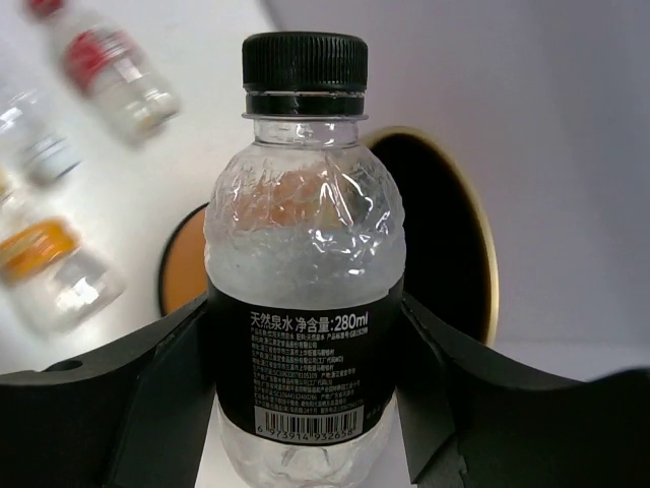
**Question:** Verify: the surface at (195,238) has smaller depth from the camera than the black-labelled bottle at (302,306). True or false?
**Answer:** False.

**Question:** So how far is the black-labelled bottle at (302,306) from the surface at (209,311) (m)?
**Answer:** Around 0.036 meters.

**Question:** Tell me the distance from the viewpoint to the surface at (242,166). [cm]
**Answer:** Around 10.7 centimeters.

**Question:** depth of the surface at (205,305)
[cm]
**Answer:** Around 12.0 centimeters.

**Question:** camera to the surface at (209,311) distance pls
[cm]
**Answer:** Around 11.7 centimeters.

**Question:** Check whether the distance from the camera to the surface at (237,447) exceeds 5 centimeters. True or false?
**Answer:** True.

